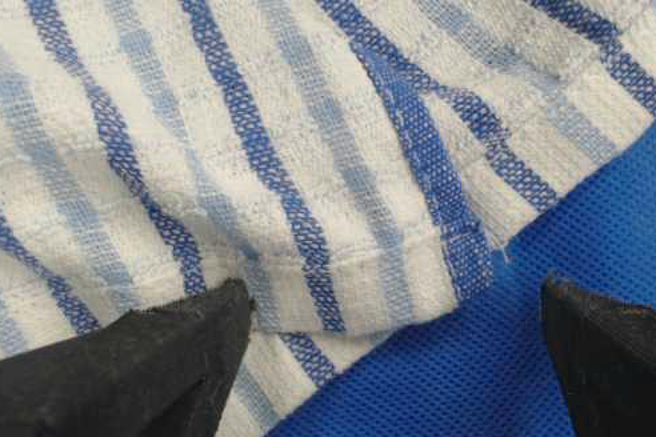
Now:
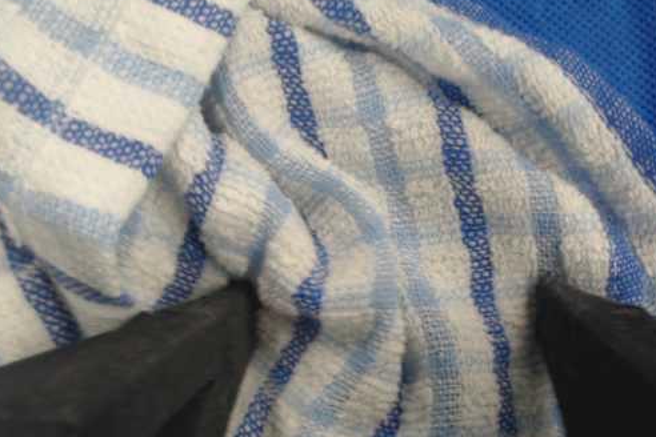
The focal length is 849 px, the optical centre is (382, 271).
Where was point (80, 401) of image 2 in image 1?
on the gripper
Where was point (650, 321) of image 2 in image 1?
on the gripper
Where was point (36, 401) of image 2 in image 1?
on the gripper
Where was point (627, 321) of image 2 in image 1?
on the gripper
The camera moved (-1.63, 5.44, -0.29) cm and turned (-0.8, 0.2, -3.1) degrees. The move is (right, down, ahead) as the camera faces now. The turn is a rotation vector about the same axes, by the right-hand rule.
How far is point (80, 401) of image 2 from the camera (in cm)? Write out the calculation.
Match in image 1: it moves with the camera, so can't triangulate
Depth by eye ≈ 9.9 cm
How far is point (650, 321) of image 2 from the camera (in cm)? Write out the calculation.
Match in image 1: it moves with the camera, so can't triangulate
Depth by eye ≈ 13.2 cm
